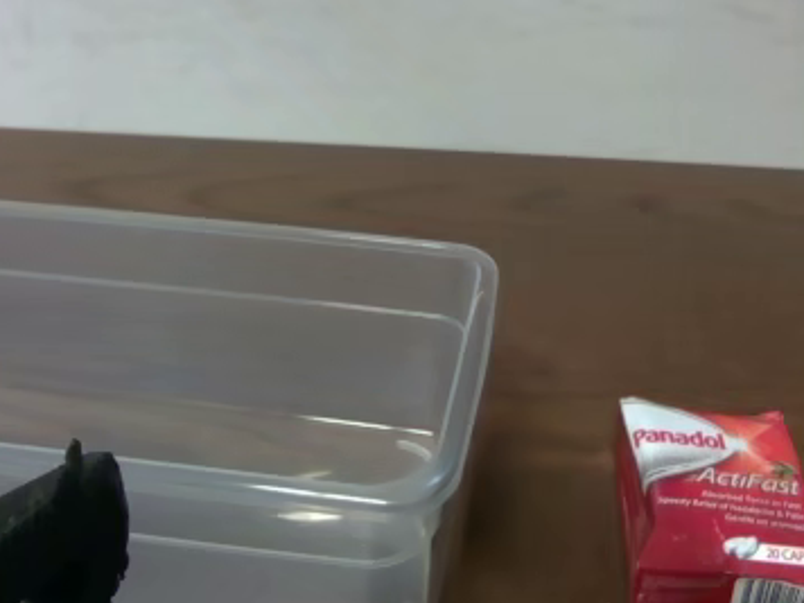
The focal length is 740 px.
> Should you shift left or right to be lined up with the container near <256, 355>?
left
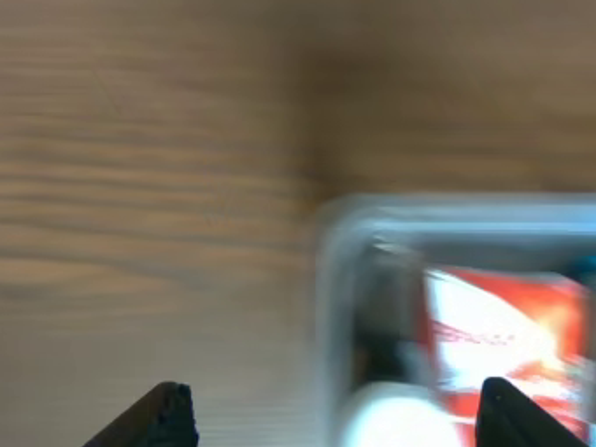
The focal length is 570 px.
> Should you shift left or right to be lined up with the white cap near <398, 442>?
right
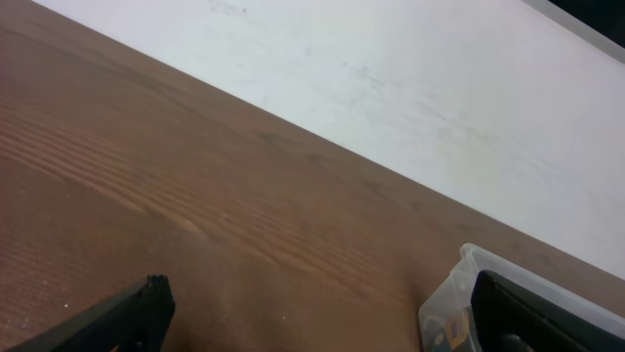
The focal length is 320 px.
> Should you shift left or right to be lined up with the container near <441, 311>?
right
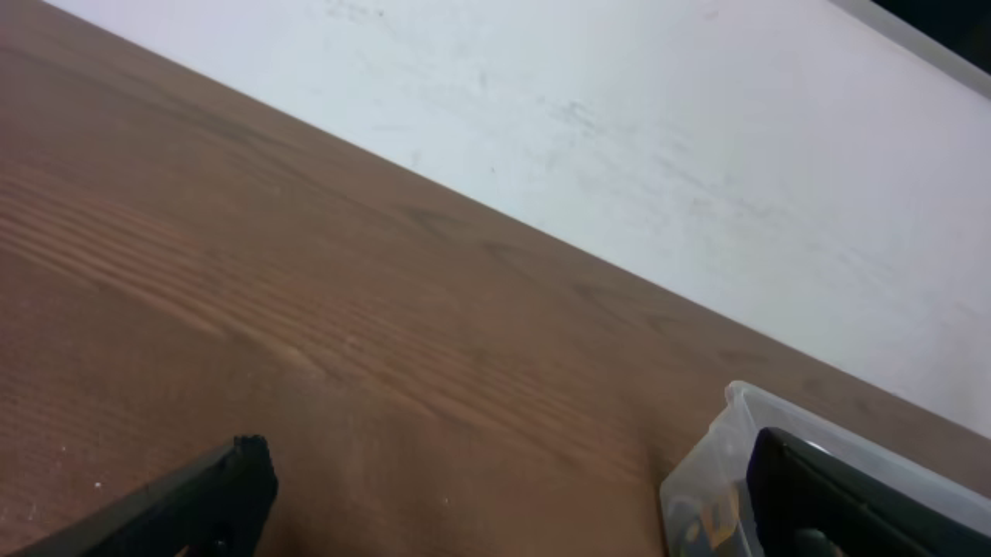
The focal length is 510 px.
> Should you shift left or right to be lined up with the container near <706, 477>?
right
